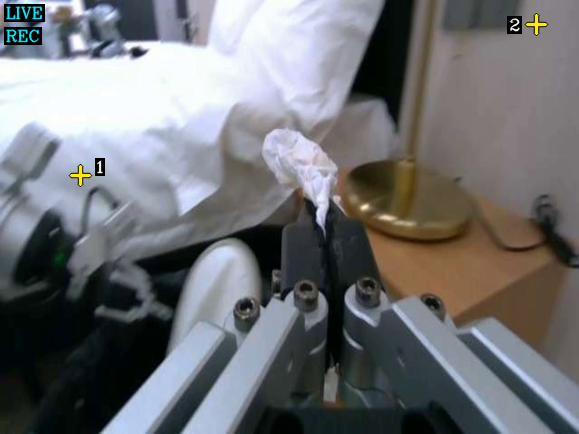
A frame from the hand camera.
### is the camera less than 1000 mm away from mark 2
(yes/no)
yes

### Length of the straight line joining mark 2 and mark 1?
849 mm

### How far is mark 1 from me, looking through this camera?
497 mm

